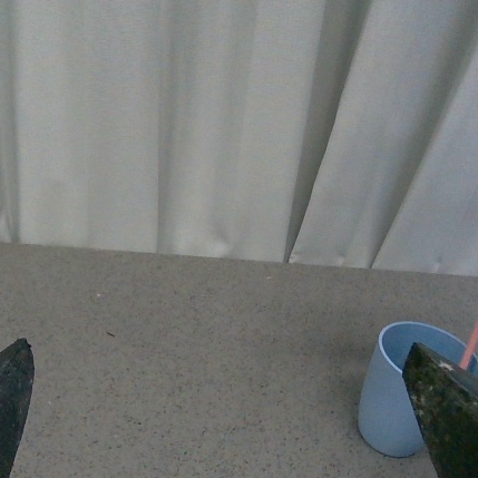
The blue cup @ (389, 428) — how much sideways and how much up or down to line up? 17.5 cm to the right, then 23.4 cm down.
